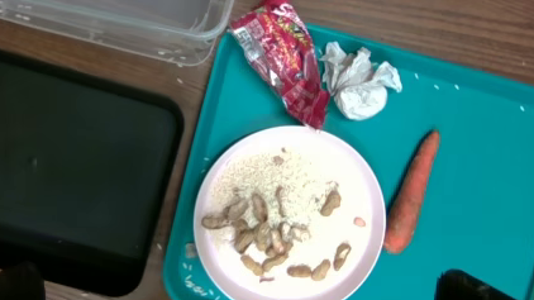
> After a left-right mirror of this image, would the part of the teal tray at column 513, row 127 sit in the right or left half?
left
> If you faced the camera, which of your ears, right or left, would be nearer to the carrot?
left
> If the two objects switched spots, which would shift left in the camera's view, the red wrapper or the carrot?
the carrot
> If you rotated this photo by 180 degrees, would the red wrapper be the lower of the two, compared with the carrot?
yes
